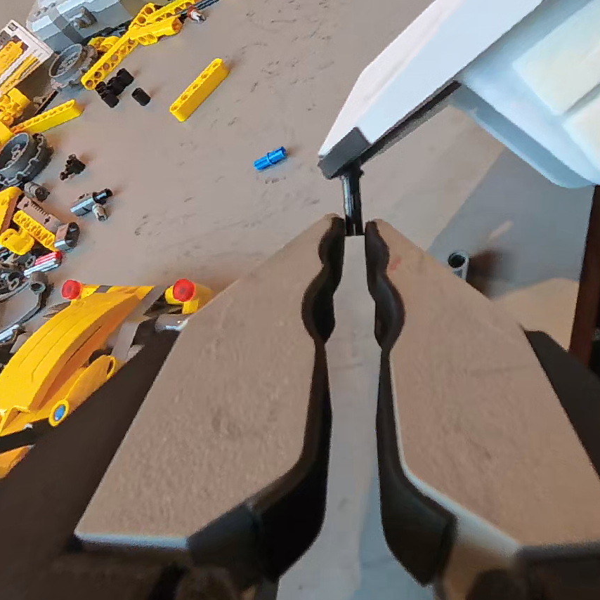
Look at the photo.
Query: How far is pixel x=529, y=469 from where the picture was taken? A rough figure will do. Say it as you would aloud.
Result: three inches
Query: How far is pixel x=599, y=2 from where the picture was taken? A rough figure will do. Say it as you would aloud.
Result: four inches
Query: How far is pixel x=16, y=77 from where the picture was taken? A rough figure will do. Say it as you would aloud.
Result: eighteen inches
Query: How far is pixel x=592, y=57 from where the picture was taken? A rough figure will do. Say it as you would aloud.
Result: four inches
